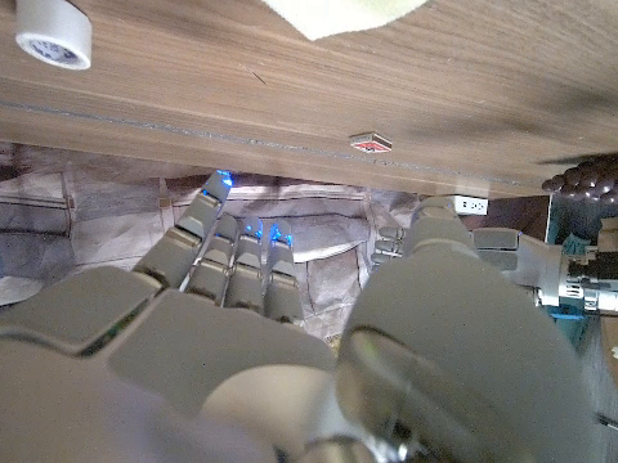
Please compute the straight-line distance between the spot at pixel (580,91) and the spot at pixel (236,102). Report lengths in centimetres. about 31.7 cm
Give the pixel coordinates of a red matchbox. (372,142)
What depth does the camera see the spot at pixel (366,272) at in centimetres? about 90.9 cm
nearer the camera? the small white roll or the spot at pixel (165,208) the small white roll
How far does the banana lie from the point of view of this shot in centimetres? I don't see any banana in this image.
